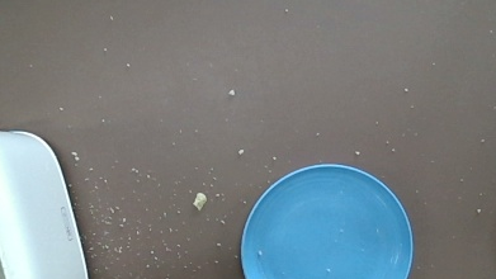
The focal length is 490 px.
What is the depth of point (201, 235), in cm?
58.7
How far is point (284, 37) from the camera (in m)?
0.567
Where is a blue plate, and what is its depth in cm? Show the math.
Pixel: (327, 242)
Edges: (241, 249), (411, 249)
Span in the image = 411 - 241 = 170 px
Physical span ≈ 19.6 cm
Distance from the camera = focal length * physical span / span in the image = 490 * 19.6 / 170 = 56.5 cm
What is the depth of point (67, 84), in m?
0.572
